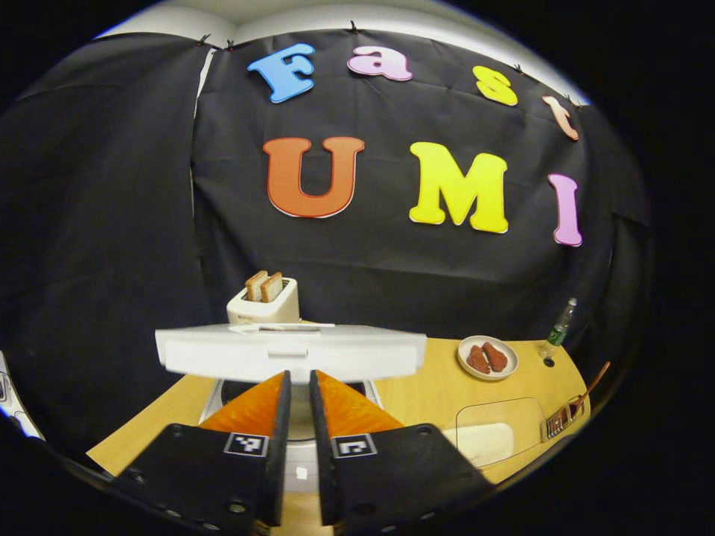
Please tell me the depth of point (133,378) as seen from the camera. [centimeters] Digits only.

44.7

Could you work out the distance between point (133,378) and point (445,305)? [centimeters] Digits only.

112.9

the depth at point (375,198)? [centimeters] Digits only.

67.9

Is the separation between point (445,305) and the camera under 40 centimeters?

no

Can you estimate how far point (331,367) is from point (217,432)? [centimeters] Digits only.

11.0

